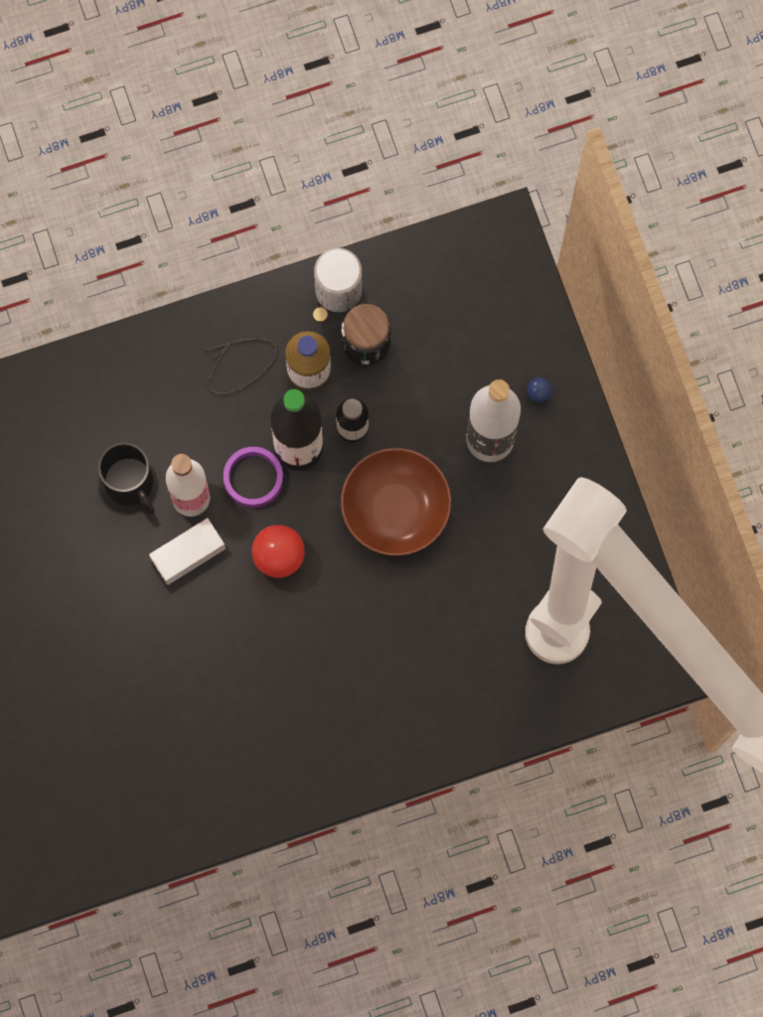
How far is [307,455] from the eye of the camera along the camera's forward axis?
433.3 cm

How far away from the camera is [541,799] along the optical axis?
518.9 centimetres

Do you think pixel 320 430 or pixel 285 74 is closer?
pixel 320 430

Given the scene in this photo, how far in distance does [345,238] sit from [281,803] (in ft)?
4.860

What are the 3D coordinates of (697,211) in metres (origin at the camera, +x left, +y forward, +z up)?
(-0.612, 5.438, 0.576)

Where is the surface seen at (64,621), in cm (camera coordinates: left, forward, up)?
(49.3, 436.7, -17.5)

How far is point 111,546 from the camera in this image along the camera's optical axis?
4393mm

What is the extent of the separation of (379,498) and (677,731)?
1.071m

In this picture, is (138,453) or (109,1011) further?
(109,1011)

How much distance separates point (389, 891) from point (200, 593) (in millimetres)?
1006

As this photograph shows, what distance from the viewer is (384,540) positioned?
438.5cm

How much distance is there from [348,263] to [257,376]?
0.236m

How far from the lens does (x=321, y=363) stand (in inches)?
171.21

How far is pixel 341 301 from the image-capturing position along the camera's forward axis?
441.6 centimetres

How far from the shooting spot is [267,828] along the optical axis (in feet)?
14.105

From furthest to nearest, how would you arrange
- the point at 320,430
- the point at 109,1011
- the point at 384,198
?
the point at 384,198 → the point at 109,1011 → the point at 320,430

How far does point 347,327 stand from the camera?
436.9cm
